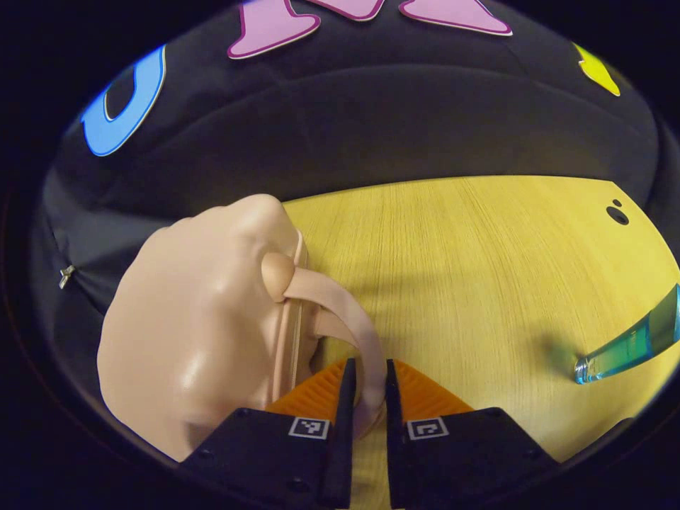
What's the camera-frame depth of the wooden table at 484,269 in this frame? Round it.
Estimated at 23 centimeters.
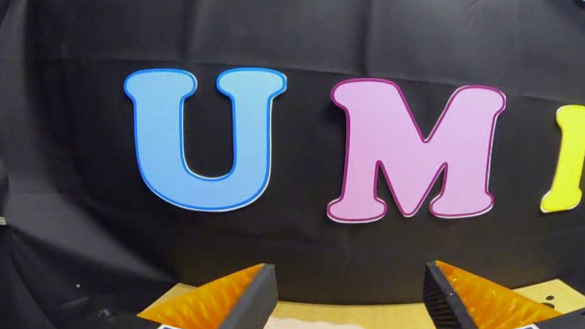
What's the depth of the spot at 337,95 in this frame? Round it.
Estimated at 54 centimeters.
